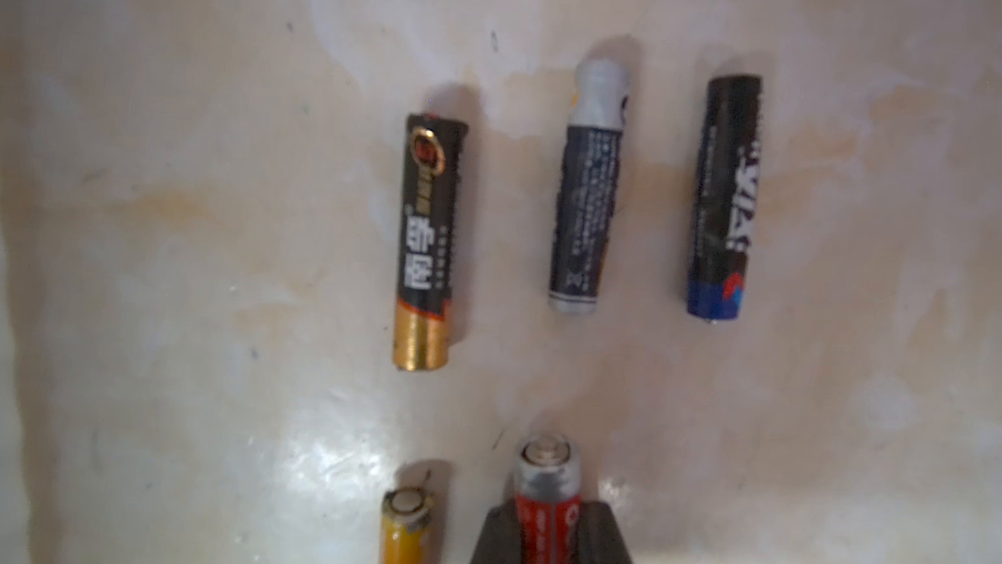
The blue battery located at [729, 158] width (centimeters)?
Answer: 1.1cm
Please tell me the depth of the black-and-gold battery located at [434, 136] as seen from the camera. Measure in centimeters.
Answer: 7.6cm from the camera.
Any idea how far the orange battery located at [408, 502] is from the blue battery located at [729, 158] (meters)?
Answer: Looks like 0.091m.
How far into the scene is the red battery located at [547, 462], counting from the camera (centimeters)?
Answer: Looks like 9.0cm.
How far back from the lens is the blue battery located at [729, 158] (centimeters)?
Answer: The camera is 8.1cm from the blue battery located at [729, 158].
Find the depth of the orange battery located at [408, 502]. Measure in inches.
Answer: About 3.6in.
